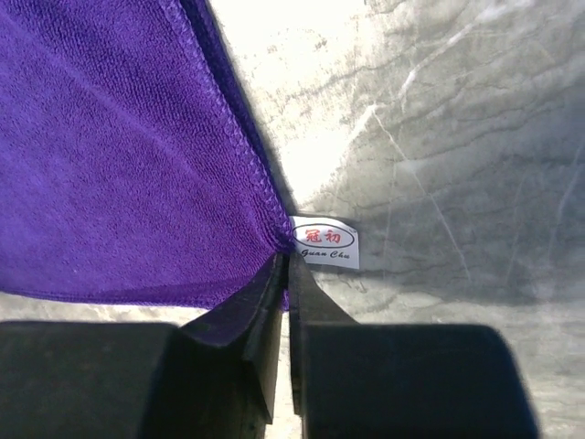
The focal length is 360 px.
**Question:** would the white tag be more than 6 centimetres across
**Answer:** no

**Question:** hey which is further back, the purple towel or the white tag
**Answer:** purple towel

